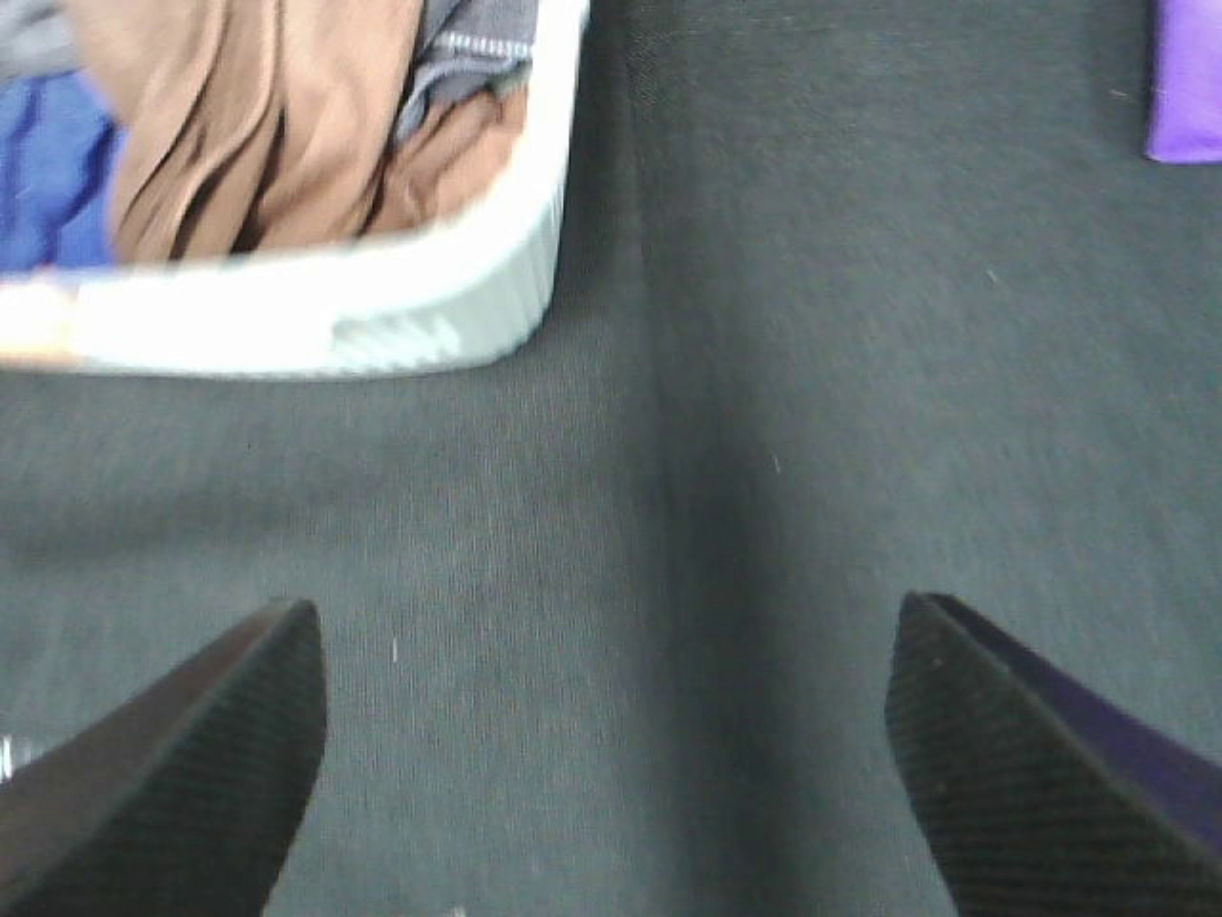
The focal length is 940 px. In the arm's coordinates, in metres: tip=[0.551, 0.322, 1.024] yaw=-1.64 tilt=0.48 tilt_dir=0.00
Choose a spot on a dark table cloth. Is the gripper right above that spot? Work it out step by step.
Dark table cloth: pixel (764, 383)
Spot straight below the gripper: (615, 568)
Gap right in the image ≈ 0.066 m
Gap up in the image ≈ 0.082 m
Image right, in the arm's axes = (cos(yaw), sin(yaw)) = (cos(-1.64), sin(-1.64)) = (-0.069, -0.998)
Image up, in the arm's axes = (-sin(yaw), cos(yaw)) = (0.998, -0.069)
Move = gap right × image right + gap up × image up = 0.066 × (-0.069, -0.998) + 0.082 × (0.998, -0.069) = (0.077, -0.072) m
Goal = tip + move = (0.551, 0.322) + (0.077, -0.072) = (0.628, 0.250) m
Length of the move = √(0.077² + (-0.072)²) = 0.105 m
Lined up (within 0.02 m)? 0.105 ≥ 0.02, so no
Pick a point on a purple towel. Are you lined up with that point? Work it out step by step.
Purple towel: pixel (1188, 86)
Spot straight below the gripper: (615, 568)
Gap right in the image ≈ 0.244 m
Gap up in the image ≈ 0.210 m
Image right, in the arm's axes = (cos(yaw), sin(yaw)) = (cos(-1.64), sin(-1.64)) = (-0.069, -0.998)
Image up, in the arm's axes = (-sin(yaw), cos(yaw)) = (0.998, -0.069)
Move = gap right × image right + gap up × image up = 0.244 × (-0.069, -0.998) + 0.210 × (0.998, -0.069) = (0.193, -0.258) m
Goal = tip + move = (0.551, 0.322) + (0.193, -0.258) = (0.744, 0.064) m
Length of the move = √(0.193² + (-0.258)²) = 0.322 m
Lined up (within 0.02 m)? 0.322 ≥ 0.02, so no
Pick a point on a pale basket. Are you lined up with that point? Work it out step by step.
Pale basket: pixel (442, 287)
Spot straight below the gripper: (615, 568)
Gap right in the image ≈ -0.048 m
Gap up in the image ≈ 0.082 m
Image right, in the arm's axes = (cos(yaw), sin(yaw)) = (cos(-1.64), sin(-1.64)) = (-0.069, -0.998)
Image up, in the arm's axes = (-sin(yaw), cos(yaw)) = (0.998, -0.069)
Move = gap right × image right + gap up × image up = -0.048 × (-0.069, -0.998) + 0.082 × (0.998, -0.069) = (0.085, 0.042) m
Goal = tip + move = (0.551, 0.322) + (0.085, 0.042) = (0.636, 0.364) m
Length of the move = √(0.085² + 0.042²) = 0.095 m
Lined up (within 0.02 m)? 0.095 ≥ 0.02, so no
